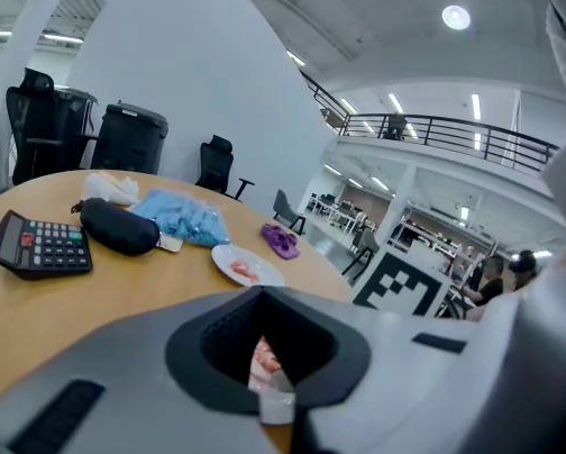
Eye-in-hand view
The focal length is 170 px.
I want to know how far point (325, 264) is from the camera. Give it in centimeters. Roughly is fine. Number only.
63
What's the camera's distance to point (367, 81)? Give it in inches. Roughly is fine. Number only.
130
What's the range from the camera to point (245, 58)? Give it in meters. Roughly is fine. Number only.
1.49
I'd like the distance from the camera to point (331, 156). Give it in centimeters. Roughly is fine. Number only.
483
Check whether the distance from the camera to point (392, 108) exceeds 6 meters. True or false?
False.
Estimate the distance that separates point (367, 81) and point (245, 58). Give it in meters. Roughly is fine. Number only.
3.68
